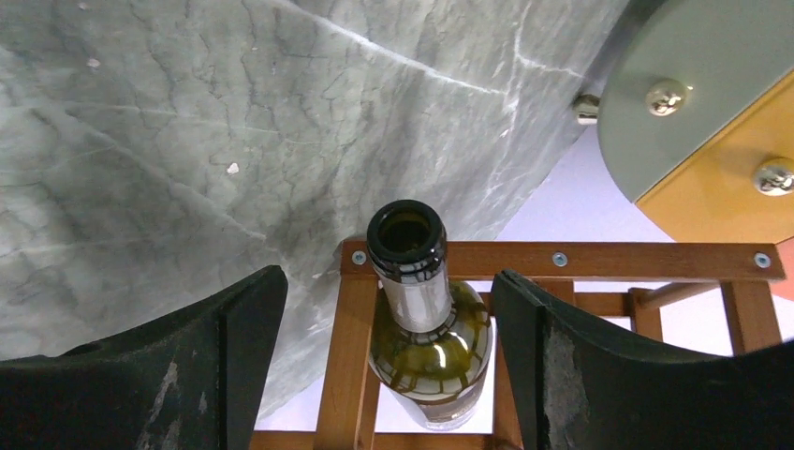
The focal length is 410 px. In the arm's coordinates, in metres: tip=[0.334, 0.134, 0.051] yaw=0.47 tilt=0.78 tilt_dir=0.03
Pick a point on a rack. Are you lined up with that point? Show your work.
Rack: at (737, 267)
Spot straight below the gripper: (388, 274)
Gap right in the image ≈ 0.145 m
Gap up in the image ≈ -0.055 m
Image right, in the arm's axes = (cos(yaw), sin(yaw)) = (cos(0.47), sin(0.47)) = (0.892, 0.453)
Image up, in the arm's axes = (-sin(yaw), cos(yaw)) = (-0.453, 0.892)
Move = gap right × image right + gap up × image up = 0.145 × (0.892, 0.453) + (-0.055) × (-0.453, 0.892) = (0.154, 0.017) m
New position = tip + move = (0.334, 0.134) + (0.154, 0.017) = (0.488, 0.151) m
Distance to move = √(0.154² + 0.017²) = 0.155 m
Lined up (within 0.02 m)? 0.155 ≥ 0.02, so no
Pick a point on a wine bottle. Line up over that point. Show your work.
Wine bottle: at (431, 327)
Spot straight below the gripper: (388, 274)
Gap right in the image ≈ 0.005 m
Gap up in the image ≈ -0.047 m
Image right, in the arm's axes = (cos(yaw), sin(yaw)) = (cos(0.47), sin(0.47)) = (0.892, 0.453)
Image up, in the arm's axes = (-sin(yaw), cos(yaw)) = (-0.453, 0.892)
Move = gap right × image right + gap up × image up = 0.005 × (0.892, 0.453) + (-0.047) × (-0.453, 0.892) = (0.026, -0.040) m
New position = tip + move = (0.334, 0.134) + (0.026, -0.040) = (0.360, 0.094) m
Distance to move = √(0.026² + (-0.040)²) = 0.048 m
Lined up to begin with (within 0.02 m)? 0.048 ≥ 0.02, so no
